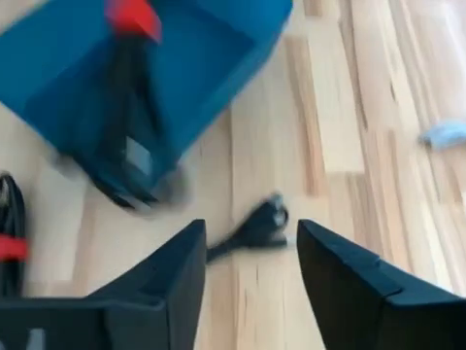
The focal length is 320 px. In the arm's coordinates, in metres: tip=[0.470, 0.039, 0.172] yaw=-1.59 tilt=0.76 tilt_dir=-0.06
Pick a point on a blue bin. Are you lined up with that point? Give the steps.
Blue bin: at (39, 67)
Where the gripper would land, going straight down: (228, 279)
Gap right in the image: about -0.194 m
Gap up in the image: about 0.198 m
Image right, in the arm's axes = (cos(yaw), sin(yaw)) = (cos(-1.59), sin(-1.59)) = (-0.019, -1.000)
Image up, in the arm's axes = (-sin(yaw), cos(yaw)) = (1.000, -0.019)
Move = gap right * image right + gap up * image up = -0.194 * (-0.019, -1.000) + 0.198 * (1.000, -0.019) = (0.202, 0.190) m
New position = tip + move = (0.470, 0.039) + (0.202, 0.190) = (0.672, 0.229) m
Length of the move = sqrt(0.202^2 + 0.190^2) = 0.277 m
Lined up (within 0.02 m)? 0.277 >= 0.02, so no
